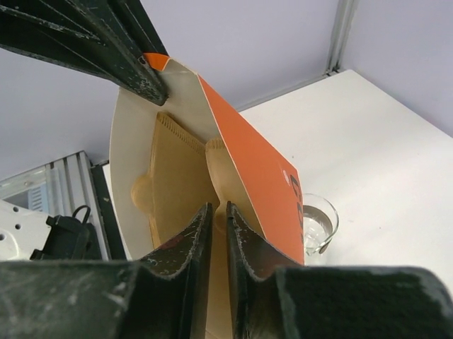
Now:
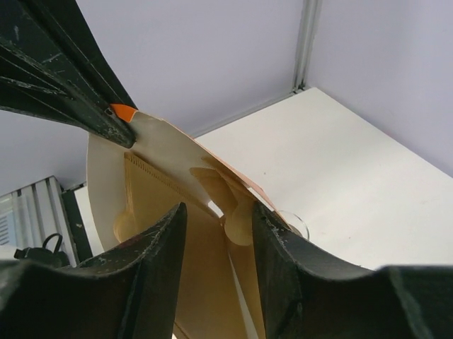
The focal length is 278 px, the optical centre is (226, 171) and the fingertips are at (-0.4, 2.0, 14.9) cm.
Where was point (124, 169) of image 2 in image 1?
[153, 131]
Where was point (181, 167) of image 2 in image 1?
[213, 131]
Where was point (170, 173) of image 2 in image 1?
[202, 138]
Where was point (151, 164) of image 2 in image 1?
[183, 126]
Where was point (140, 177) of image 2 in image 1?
[168, 141]
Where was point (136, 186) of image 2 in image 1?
[161, 150]
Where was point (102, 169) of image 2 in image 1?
[131, 128]
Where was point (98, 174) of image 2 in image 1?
[124, 136]
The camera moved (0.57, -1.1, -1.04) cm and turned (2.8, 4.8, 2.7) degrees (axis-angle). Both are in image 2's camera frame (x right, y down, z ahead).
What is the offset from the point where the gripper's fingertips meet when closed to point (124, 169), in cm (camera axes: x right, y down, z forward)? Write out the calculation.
Match in image 1: (153, 131)
Lens distortion: small
With the camera's turn undone = (153, 131) rotated by (-2.8, -4.8, -2.7) degrees = (126, 148)
Disparity in y = 148 - 169 = -21 px
Pixels from centre = 148 - 171 = -23 px
Depth = (focal length * move down - pixels from centre * move ahead) / disparity = (278 * (-1.1) - (-23) * (-1.04)) / (-21) = (-305.8 - 23.92) / (-21) = -329.72 / (-21) = 15.7 cm
Right of the camera = (x - centre x) * depth / focal length = (124 - 226) * 15.7 / 278 = -5.8 cm
Down from the camera = (y - centre y) * depth / focal length = (169 - 171) * 15.7 / 278 = -0.1 cm
From the fingertips = (right, down, depth) - fingertips = (-5.8, -0.1, 15.7) - (-0.4, 2.0, 14.9) = (-5.4, -2.1, 0.8) cm
Between the fingers? no
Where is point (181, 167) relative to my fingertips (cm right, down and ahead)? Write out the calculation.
Match in image 1: (213, 131)
Lens distortion: small
With the camera's turn undone = (213, 131) rotated by (-2.8, -4.8, -2.7) degrees = (188, 146)
Disparity in y = 146 - 167 = -21 px
Pixels from centre = 146 - 171 = -25 px
Depth = (focal length * move down - pixels from centre * move ahead) / disparity = (278 * (-1.1) - (-25) * (-1.04)) / (-21) = (-305.8 - 26) / (-21) = -331.8 / (-21) = 15.8 cm
Right of the camera = (x - centre x) * depth / focal length = (181 - 226) * 15.8 / 278 = -2.6 cm
Down from the camera = (y - centre y) * depth / focal length = (167 - 171) * 15.8 / 278 = -0.2 cm
From the fingertips = (right, down, depth) - fingertips = (-2.6, -0.2, 15.8) - (-0.4, 2.0, 14.9) = (-2.2, -2.2, 0.9) cm
Between the fingers? no
